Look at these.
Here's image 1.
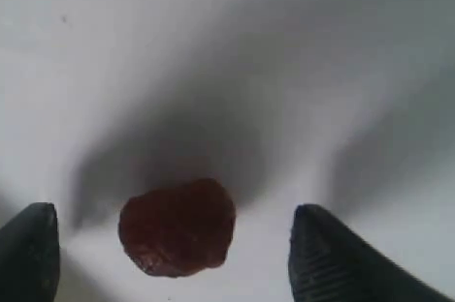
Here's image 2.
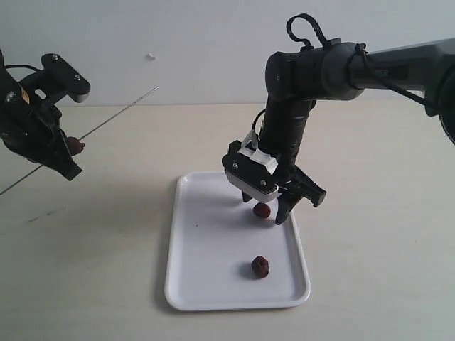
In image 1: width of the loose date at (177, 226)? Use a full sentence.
The estimated width of the loose date at (177, 226) is 2.9 cm.
